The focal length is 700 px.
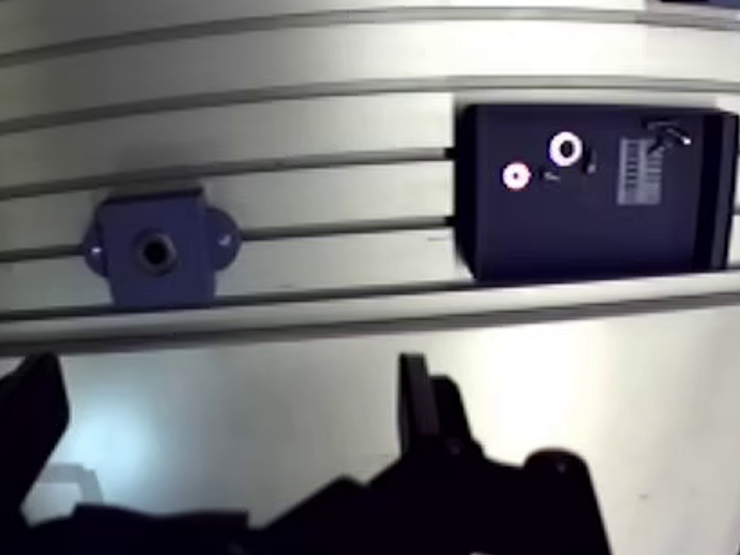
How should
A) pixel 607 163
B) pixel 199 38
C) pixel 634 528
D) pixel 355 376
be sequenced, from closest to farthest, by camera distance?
pixel 199 38 → pixel 607 163 → pixel 355 376 → pixel 634 528

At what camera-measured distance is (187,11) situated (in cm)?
43.8

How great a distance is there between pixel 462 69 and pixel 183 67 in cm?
19.3

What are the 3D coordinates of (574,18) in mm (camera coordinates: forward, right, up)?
(462, 148, 187)

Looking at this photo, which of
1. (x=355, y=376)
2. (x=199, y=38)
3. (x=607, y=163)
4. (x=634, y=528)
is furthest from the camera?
(x=634, y=528)

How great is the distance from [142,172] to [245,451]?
23.5cm

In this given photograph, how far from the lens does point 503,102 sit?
47.6 centimetres

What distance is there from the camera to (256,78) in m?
0.46

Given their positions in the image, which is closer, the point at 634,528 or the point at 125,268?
the point at 125,268

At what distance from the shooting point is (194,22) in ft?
1.45

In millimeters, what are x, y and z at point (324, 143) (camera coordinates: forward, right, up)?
(477, -31, 93)

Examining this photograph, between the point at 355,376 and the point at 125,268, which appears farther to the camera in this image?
the point at 355,376

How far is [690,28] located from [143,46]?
402 mm

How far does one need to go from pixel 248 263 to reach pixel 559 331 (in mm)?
243

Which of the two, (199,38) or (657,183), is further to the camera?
(657,183)

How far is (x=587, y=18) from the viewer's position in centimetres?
46.2

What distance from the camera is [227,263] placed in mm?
490

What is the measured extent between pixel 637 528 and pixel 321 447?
1.057ft

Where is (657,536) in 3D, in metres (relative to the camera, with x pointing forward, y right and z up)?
(0.611, 0.287, -0.255)

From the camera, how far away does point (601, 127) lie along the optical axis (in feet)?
1.57

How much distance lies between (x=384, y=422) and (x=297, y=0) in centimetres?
32.5

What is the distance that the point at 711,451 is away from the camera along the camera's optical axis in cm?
58.0

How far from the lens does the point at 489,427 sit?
0.55 metres
